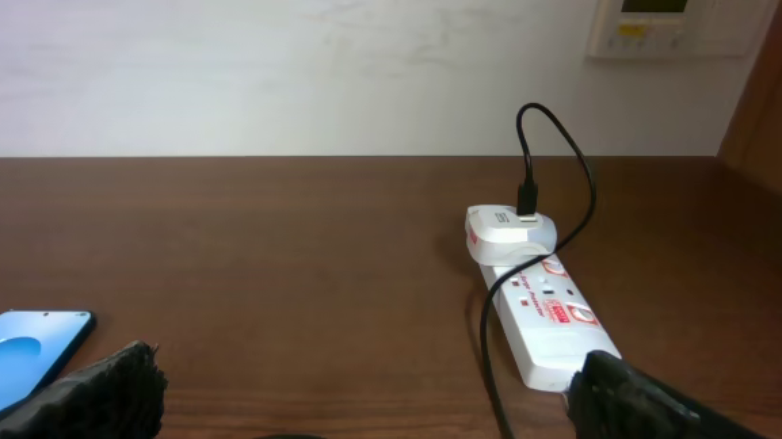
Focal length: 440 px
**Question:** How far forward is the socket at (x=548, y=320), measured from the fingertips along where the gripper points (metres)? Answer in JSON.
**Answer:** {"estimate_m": 0.179}

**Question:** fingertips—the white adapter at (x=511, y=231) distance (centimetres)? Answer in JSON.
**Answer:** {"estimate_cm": 28.7}

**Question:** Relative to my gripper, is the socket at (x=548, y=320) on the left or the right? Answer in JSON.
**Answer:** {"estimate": "right"}

